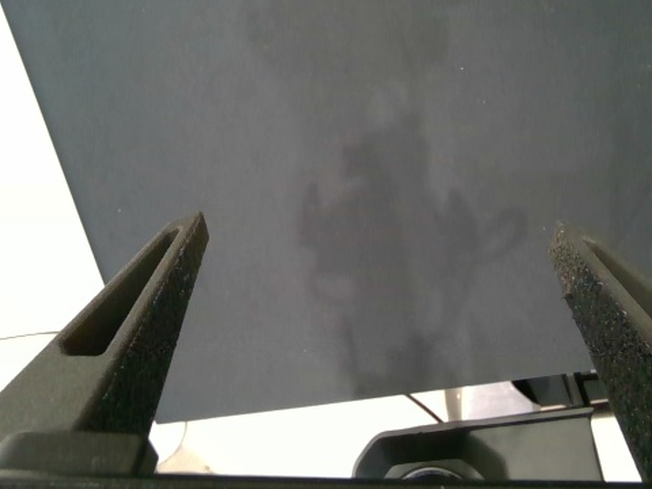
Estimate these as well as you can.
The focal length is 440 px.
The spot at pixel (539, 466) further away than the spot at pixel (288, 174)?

yep

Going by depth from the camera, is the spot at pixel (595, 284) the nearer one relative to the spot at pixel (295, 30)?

yep

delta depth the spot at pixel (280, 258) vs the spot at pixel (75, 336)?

281 millimeters

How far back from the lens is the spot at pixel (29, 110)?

356 millimeters

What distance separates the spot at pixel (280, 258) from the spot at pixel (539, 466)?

315 millimeters

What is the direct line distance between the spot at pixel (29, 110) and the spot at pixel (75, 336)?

356 millimeters

